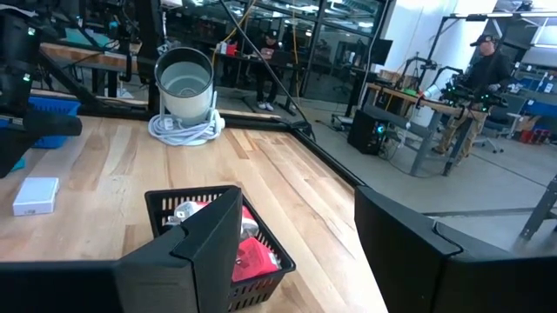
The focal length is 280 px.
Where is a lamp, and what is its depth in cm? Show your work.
Location: (192, 125)
Edges: (186, 48), (186, 144)
Apparent span = 144 - 48 = 96 px
Actual span ≈ 19.9 cm
Depth = focal length × actual span / apparent span = 280 × 19.9 / 96 = 58.0 cm
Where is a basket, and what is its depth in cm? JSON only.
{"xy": [252, 290], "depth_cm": 25.4}
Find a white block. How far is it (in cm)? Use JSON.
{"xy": [33, 203], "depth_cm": 32.1}
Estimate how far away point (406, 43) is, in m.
3.65
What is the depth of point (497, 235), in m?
2.16
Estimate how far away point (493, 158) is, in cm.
388.8
